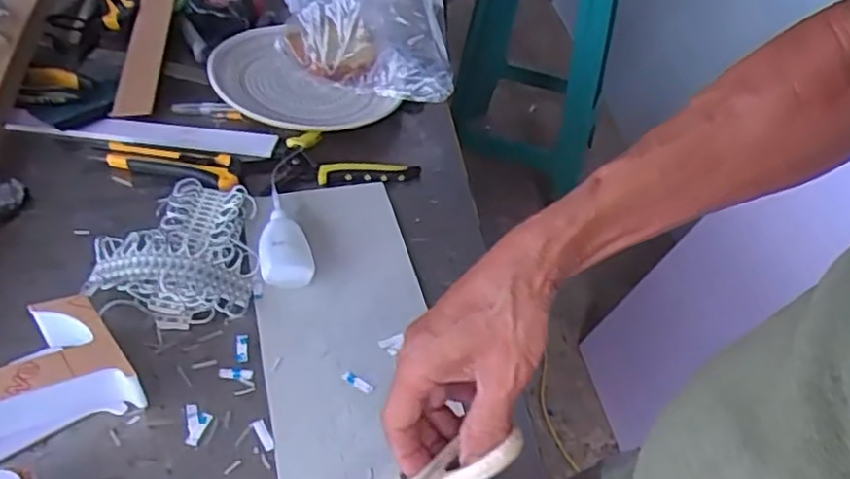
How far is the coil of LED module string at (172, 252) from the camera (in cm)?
59.5
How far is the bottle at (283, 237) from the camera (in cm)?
61.2
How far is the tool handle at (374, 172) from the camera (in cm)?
69.4
